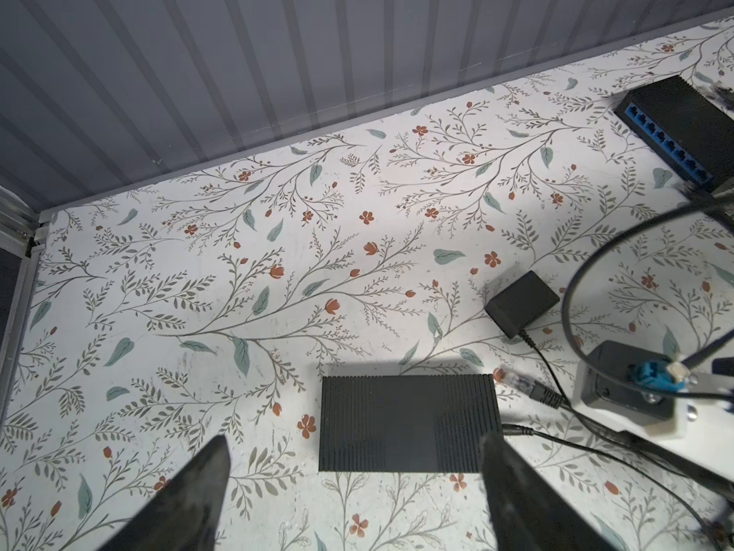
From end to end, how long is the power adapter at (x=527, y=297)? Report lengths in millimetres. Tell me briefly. Approximately 55 mm.
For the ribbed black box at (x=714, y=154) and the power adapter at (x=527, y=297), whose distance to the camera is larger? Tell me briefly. It would be the ribbed black box.
